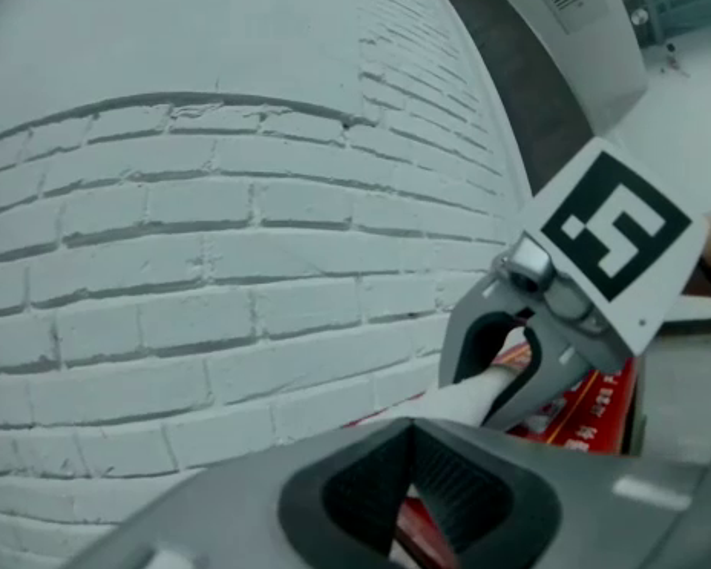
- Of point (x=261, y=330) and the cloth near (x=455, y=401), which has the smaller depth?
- The cloth near (x=455, y=401)
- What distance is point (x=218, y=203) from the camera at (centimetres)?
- 24.8 centimetres
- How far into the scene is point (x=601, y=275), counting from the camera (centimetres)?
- 6.7 centimetres
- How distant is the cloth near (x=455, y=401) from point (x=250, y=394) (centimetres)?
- 21.4 centimetres
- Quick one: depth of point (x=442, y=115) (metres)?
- 0.426 metres
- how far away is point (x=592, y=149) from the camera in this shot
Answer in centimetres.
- 6.6 centimetres
